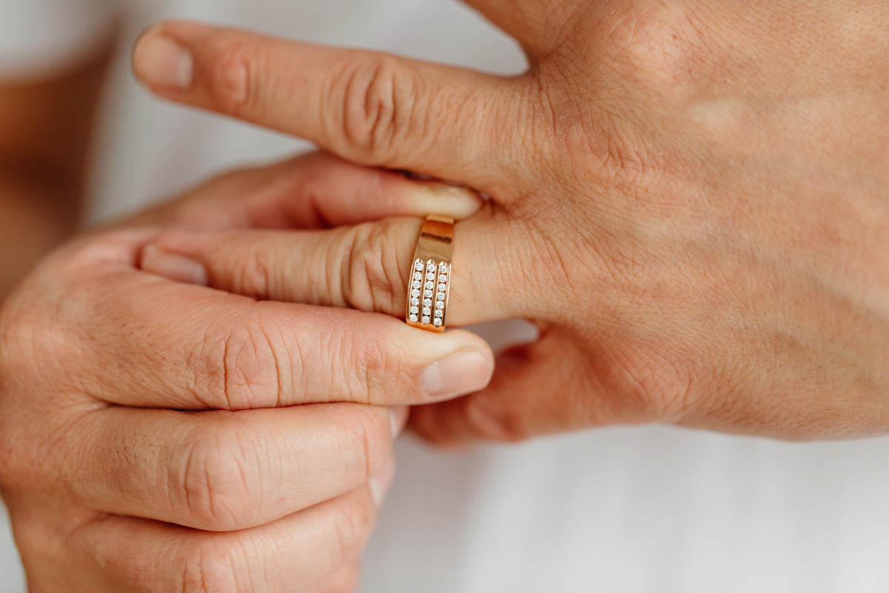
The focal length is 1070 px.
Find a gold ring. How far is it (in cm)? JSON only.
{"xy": [430, 275], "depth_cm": 20.1}
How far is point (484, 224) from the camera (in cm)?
21.0
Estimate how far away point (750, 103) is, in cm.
19.1
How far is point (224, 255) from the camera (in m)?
0.224
